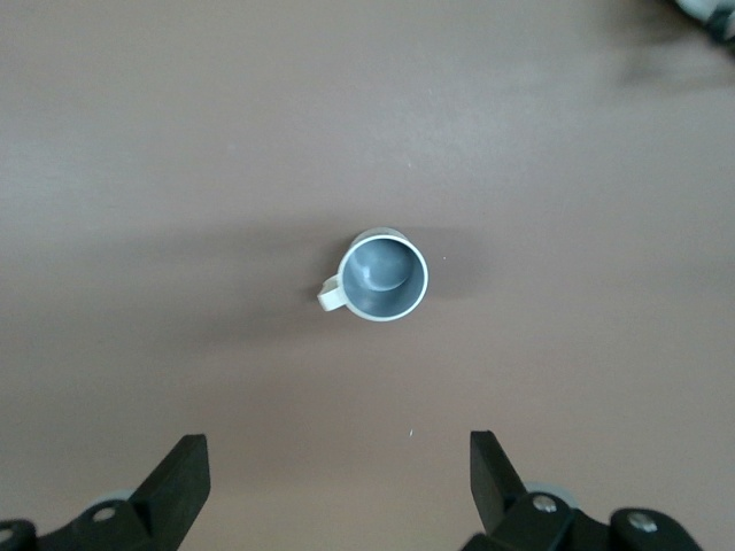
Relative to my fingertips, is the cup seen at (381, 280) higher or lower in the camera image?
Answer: The cup seen at (381, 280) is higher in the camera image.
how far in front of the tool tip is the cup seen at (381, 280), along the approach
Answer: In the pointing direction, the distance still to close between the jaws and the cup seen at (381, 280) is 13.7in.
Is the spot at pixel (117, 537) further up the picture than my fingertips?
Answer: No.
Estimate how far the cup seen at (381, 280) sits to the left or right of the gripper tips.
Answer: Measured sideways from the fingers, the position of the cup seen at (381, 280) is 1.1in to the right.
